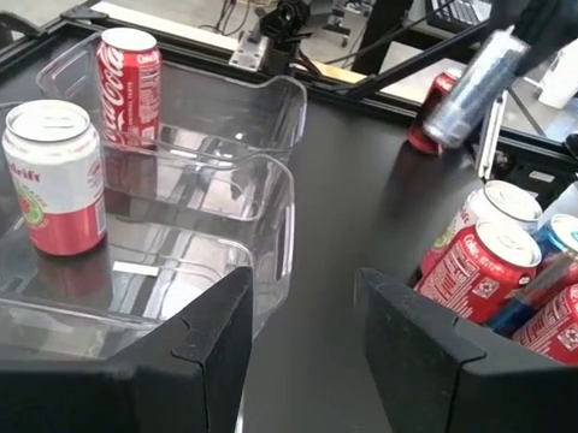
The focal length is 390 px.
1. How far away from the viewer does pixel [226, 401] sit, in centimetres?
7.4 cm.
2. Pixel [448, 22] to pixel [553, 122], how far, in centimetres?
290.4 cm.
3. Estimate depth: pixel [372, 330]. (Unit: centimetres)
9.3 cm.
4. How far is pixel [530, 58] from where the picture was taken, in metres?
0.436 m.
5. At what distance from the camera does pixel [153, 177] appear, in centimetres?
44.7 cm.
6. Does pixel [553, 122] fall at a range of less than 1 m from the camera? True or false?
False.
